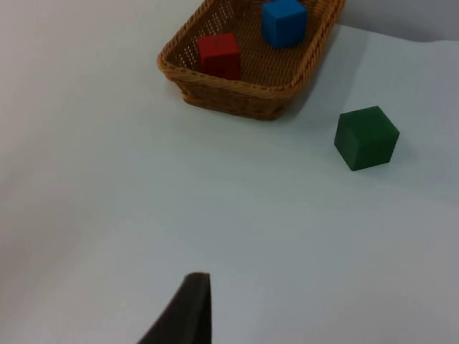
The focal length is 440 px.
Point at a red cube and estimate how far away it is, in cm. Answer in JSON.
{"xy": [219, 49], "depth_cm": 57.5}
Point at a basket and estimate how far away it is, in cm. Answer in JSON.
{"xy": [275, 75], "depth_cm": 62.1}
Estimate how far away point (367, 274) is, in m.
0.43
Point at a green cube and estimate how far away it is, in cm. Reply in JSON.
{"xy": [367, 135], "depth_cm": 48.4}
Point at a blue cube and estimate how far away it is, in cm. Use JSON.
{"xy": [284, 17], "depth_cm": 62.6}
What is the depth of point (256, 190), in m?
0.50
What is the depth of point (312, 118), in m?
0.58
